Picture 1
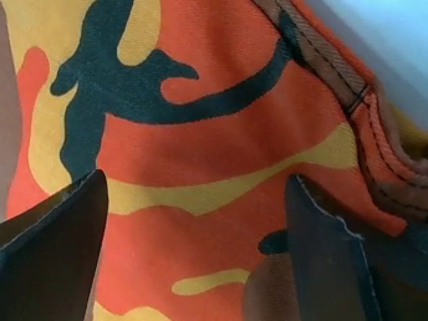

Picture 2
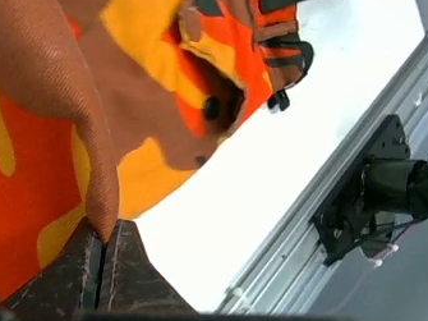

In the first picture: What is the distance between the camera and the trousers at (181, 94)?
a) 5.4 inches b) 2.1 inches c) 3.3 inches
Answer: a
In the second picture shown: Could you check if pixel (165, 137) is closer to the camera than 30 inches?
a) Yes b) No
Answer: a
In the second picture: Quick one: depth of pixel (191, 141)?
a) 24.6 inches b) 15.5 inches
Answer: b
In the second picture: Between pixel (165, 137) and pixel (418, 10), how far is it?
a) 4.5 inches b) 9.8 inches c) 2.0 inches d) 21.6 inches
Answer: d
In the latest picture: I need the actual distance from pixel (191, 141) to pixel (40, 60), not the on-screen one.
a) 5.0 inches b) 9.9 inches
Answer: b
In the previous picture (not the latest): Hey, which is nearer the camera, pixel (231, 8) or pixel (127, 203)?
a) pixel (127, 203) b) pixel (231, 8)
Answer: b
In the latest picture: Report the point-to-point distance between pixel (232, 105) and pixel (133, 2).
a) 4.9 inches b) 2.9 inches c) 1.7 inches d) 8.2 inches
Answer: a
